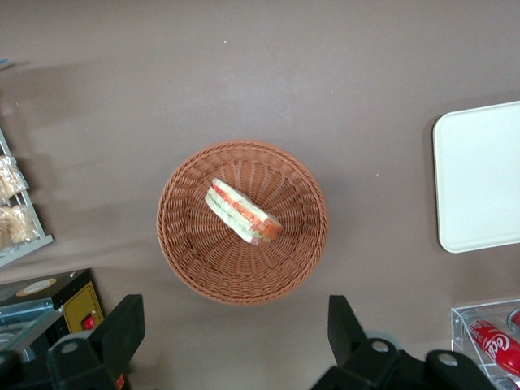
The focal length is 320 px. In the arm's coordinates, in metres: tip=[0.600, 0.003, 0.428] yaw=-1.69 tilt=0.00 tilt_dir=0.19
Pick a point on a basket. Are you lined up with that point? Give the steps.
Basket: at (228, 270)
Spot straight below the gripper: (254, 190)
Error right in the picture ≈ -0.051 m
Error up in the picture ≈ -0.151 m
Picture right, in the arm's axes = (cos(yaw), sin(yaw)) = (cos(-1.69), sin(-1.69)) = (-0.119, -0.993)
Picture up, in the arm's axes = (-sin(yaw), cos(yaw)) = (0.993, -0.119)
Move = error right · picture right + error up · picture up = -0.051 · (-0.119, -0.993) + (-0.151) · (0.993, -0.119) = (-0.144, 0.069) m
Target = tip + move = (0.600, 0.003) + (-0.144, 0.069) = (0.456, 0.072) m
Distance to move = √((-0.144)² + 0.069²) = 0.160 m
Lined up (within 0.02 m)? 0.160 ≥ 0.02, so no
